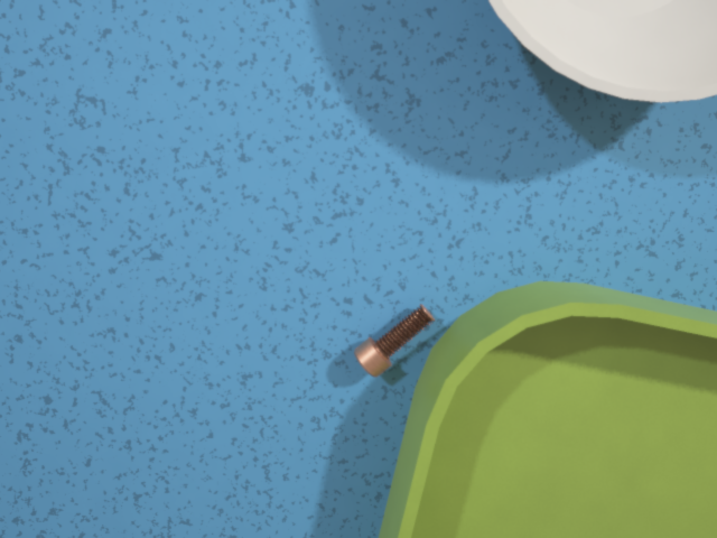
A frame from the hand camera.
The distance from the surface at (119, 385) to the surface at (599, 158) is 18.4 cm.
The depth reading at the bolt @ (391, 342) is 20.6 cm.
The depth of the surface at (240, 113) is 20.0 cm.
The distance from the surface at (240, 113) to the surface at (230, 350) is 8.1 cm.
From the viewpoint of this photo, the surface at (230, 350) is 21.5 cm away.
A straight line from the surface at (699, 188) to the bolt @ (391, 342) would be 12.0 cm long.
